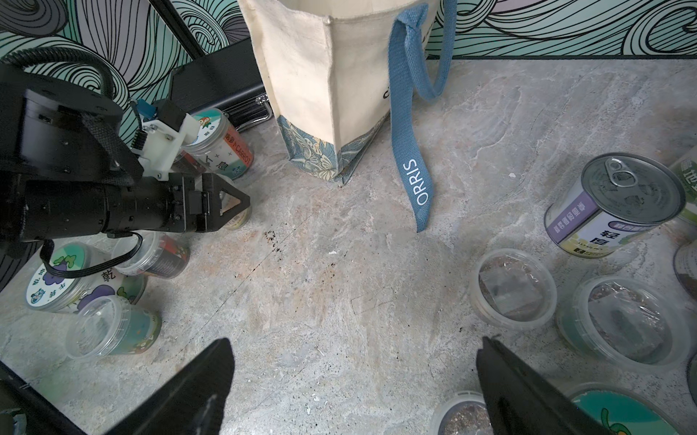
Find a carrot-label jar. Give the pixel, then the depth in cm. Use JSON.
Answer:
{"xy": [219, 143], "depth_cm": 40.7}

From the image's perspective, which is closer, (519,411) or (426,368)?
(519,411)

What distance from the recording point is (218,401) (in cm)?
8.7

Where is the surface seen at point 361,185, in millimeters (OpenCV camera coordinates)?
(11, -44, 391)

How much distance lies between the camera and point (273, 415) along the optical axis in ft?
0.88

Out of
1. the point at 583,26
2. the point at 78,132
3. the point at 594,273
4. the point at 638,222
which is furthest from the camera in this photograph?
the point at 583,26

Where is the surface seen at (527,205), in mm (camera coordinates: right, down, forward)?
(231, -12, 327)

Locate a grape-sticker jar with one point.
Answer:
[56,275]

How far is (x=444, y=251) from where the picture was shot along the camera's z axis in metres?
0.32

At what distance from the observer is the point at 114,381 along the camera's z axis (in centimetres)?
31.9

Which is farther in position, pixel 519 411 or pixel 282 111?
pixel 282 111

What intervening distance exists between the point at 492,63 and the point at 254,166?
48.2cm

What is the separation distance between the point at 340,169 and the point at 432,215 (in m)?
0.15

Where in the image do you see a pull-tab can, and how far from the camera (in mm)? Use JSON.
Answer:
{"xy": [619, 200], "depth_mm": 229}

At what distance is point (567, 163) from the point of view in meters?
0.35

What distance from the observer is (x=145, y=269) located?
34.9 centimetres

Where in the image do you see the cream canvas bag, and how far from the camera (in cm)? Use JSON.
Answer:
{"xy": [331, 75], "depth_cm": 24.7}

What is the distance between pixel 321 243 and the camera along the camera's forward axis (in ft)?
1.17

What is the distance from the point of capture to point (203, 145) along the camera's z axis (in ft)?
1.30

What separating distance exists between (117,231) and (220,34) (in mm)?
648

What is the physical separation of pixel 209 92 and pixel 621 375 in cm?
70.6
